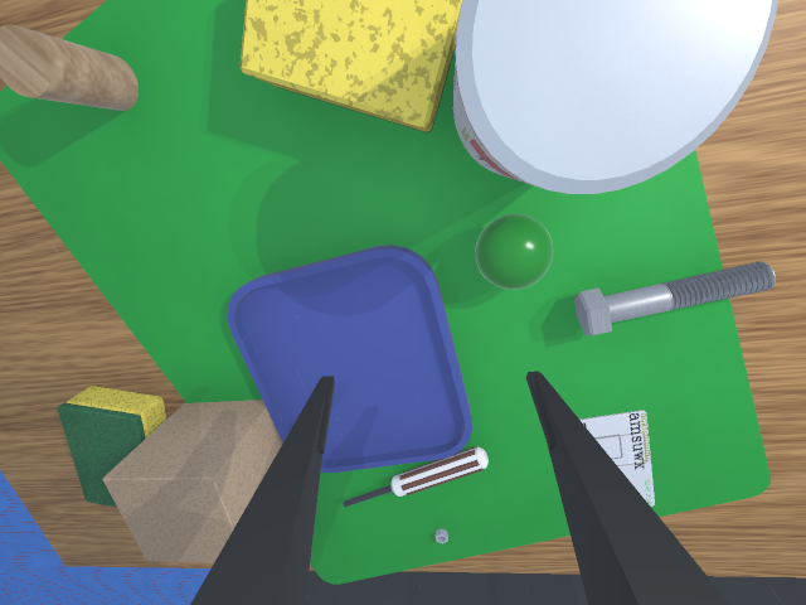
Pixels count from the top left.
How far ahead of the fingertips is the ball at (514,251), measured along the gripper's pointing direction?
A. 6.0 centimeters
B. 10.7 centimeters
A. 6.0 centimeters
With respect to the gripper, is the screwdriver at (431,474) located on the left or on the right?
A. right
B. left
A. right
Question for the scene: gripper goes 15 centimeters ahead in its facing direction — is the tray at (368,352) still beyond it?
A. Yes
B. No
B. No
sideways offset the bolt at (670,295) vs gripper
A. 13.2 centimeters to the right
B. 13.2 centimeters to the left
A. 13.2 centimeters to the right
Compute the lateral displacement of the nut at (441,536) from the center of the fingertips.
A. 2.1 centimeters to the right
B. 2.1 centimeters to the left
A. 2.1 centimeters to the right
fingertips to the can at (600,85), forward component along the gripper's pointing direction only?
1.3 centimeters
